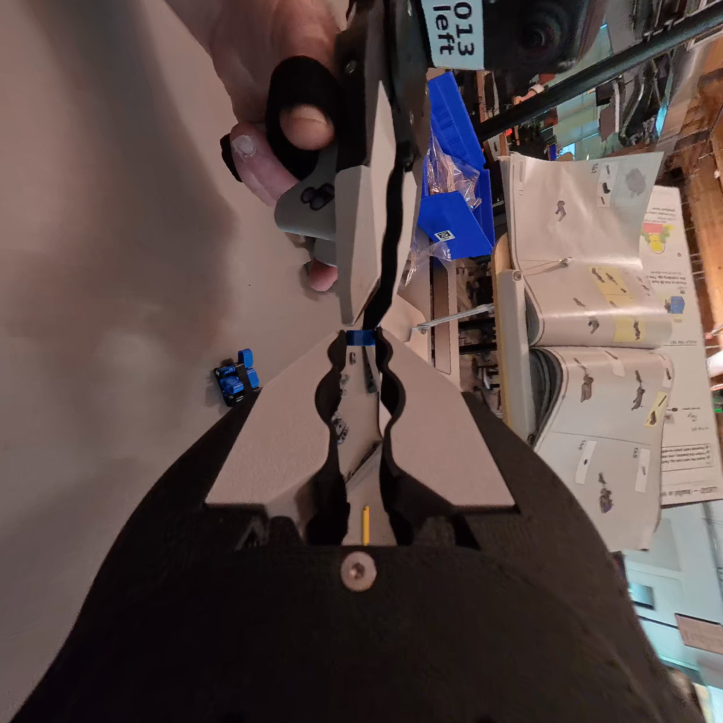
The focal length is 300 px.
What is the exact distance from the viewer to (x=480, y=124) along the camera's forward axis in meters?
0.925

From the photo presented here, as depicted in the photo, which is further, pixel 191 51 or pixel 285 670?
pixel 191 51

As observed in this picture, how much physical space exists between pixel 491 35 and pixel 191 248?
8.46 inches

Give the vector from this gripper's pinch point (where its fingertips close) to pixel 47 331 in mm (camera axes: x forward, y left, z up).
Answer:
(3, 161, 1)

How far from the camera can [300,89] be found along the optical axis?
0.128m

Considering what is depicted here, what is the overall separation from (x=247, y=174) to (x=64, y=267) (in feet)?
0.366

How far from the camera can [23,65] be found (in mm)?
157

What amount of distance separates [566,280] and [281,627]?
44.6 cm

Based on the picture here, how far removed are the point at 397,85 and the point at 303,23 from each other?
0.052m

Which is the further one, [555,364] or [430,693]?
[555,364]

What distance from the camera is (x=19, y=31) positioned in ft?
0.516

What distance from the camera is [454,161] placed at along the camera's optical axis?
654 mm

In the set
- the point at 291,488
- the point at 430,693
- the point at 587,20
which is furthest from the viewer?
the point at 587,20

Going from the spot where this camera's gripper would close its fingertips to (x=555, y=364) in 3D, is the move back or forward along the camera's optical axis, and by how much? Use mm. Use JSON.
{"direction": "forward", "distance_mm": 164}

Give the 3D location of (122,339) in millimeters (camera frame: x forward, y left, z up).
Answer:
(182, 143, 13)

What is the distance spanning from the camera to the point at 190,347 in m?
0.214

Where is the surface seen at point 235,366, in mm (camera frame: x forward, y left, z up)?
(224, 93, -4)

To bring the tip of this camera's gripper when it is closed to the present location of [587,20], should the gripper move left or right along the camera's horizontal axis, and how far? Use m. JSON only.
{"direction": "right", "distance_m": 0.093}

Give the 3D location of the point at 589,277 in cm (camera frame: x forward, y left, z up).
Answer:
(38.3, -28.8, 10.6)

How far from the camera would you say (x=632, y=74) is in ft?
15.576

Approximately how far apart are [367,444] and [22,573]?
0.962 feet

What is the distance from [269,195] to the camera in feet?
0.620

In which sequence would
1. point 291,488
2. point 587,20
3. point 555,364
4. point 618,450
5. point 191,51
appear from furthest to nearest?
point 618,450 > point 555,364 > point 191,51 > point 587,20 > point 291,488

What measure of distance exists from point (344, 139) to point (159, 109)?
0.587ft

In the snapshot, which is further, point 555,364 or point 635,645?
point 555,364

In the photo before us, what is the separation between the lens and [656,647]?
3.906m

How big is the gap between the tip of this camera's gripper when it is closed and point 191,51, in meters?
0.274
